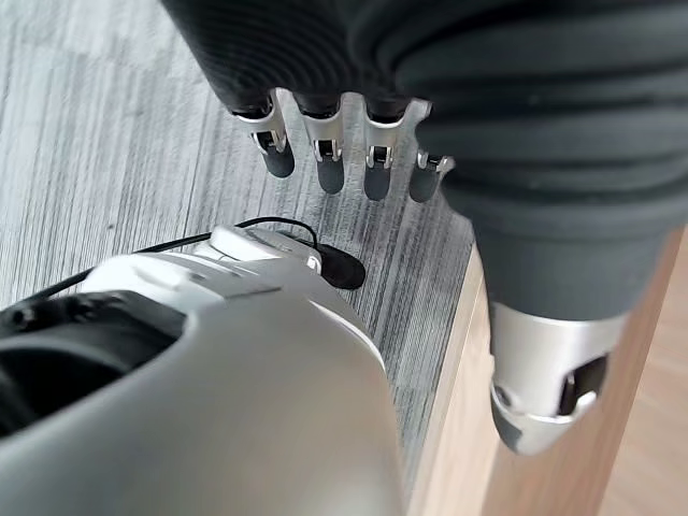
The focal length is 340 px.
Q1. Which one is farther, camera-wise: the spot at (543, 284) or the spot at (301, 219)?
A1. spot at (301, 219)

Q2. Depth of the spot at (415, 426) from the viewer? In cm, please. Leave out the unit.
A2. 65.6

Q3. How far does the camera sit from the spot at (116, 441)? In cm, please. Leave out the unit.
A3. 7.7

